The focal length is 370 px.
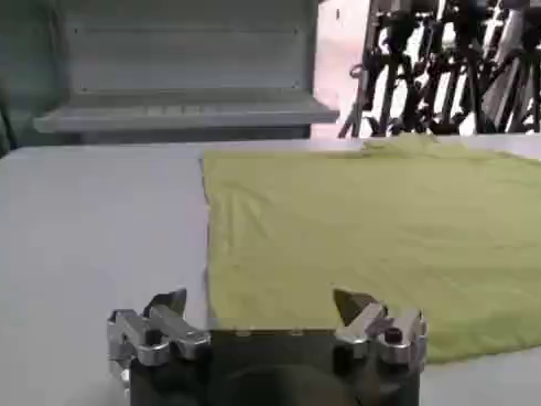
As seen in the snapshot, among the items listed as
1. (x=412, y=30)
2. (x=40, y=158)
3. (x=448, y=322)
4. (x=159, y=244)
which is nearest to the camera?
(x=448, y=322)

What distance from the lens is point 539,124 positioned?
146.4cm

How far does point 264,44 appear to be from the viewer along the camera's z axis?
1369mm

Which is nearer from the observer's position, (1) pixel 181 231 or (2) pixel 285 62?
(1) pixel 181 231

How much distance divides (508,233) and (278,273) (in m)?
0.25

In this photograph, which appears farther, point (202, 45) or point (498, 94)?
point (498, 94)

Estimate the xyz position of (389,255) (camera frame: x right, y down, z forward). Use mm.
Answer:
(108, 48, 343)

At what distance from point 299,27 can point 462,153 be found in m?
0.97

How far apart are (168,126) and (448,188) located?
806 millimetres

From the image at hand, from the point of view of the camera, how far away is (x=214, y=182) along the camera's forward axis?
472 millimetres

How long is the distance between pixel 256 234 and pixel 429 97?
47.94 inches

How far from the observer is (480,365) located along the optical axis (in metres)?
0.24

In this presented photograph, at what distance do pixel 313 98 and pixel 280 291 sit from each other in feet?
3.65

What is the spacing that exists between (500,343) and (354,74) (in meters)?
1.34

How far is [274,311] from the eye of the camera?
0.27 m

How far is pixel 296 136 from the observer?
4.878 ft

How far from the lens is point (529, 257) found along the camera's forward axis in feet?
1.16

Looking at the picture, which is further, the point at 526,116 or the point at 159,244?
the point at 526,116

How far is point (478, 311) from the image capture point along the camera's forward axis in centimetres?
28.2

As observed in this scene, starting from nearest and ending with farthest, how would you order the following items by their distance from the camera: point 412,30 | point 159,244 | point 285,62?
1. point 159,244
2. point 412,30
3. point 285,62

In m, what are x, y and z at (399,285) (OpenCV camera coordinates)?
(0.104, 0.067, 0.304)

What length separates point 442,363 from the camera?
239 millimetres

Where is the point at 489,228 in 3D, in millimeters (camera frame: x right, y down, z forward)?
(229, 27, 400)
